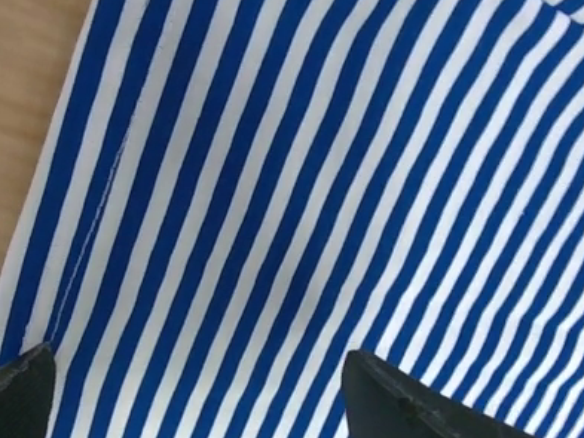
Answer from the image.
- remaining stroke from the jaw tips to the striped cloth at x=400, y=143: 0.045 m
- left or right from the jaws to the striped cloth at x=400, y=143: Right
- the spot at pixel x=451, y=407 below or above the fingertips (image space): Below
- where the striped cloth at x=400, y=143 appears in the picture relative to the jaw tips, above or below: Above
